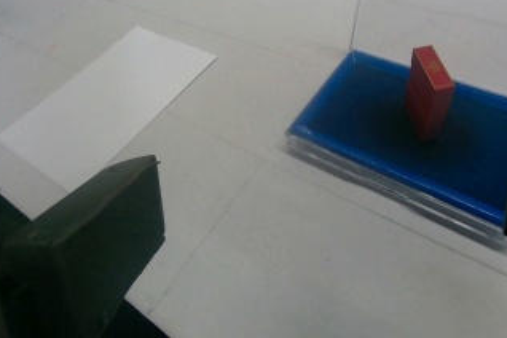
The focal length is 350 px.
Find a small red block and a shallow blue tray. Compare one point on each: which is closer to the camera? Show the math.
Small red block: pixel (431, 83), depth ~ 17.1 cm
Shallow blue tray: pixel (351, 123), depth ~ 21.4 cm
Compare the depths: 17.1 < 21.4
Closer: small red block
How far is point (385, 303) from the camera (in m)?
0.167
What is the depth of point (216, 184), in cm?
21.9
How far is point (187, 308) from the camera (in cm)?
17.7
